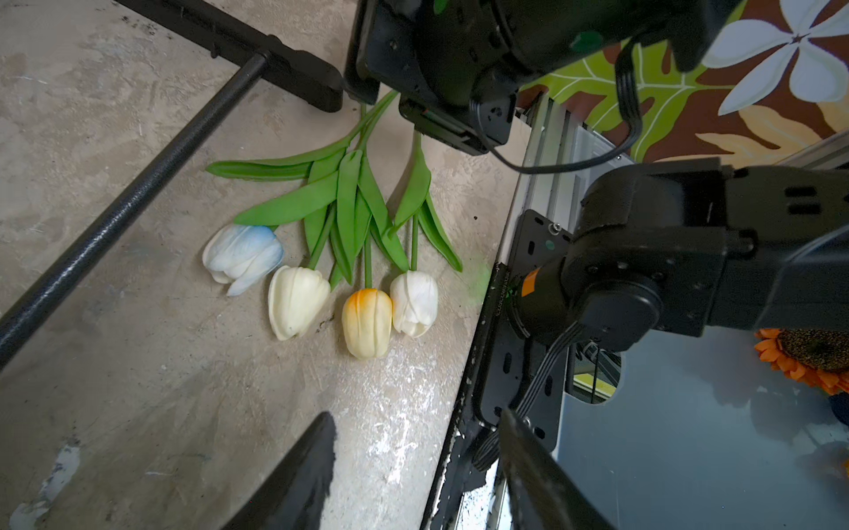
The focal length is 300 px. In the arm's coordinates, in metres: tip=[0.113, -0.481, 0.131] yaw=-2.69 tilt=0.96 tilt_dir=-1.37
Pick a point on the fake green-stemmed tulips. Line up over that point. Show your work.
Fake green-stemmed tulips: pixel (294, 300)
Where the gripper would land: (360, 421)
Offset right in the picture ≈ -0.051 m
Offset up in the picture ≈ 0.062 m
Picture right, in the arm's axes = (cos(yaw), sin(yaw)) = (cos(-2.69), sin(-2.69)) = (-0.900, -0.436)
Picture up, in the arm's axes = (-sin(yaw), cos(yaw)) = (0.436, -0.900)
Move = offset right · picture right + offset up · picture up = -0.051 · (-0.900, -0.436) + 0.062 · (0.436, -0.900) = (0.073, -0.034) m
Target = tip + move = (0.113, -0.481) + (0.073, -0.034) = (0.186, -0.515) m
Length of the move = √(0.073² + (-0.034)²) = 0.081 m
Lined up to begin with (within 0.02 m)? 0.081 ≥ 0.02, so no
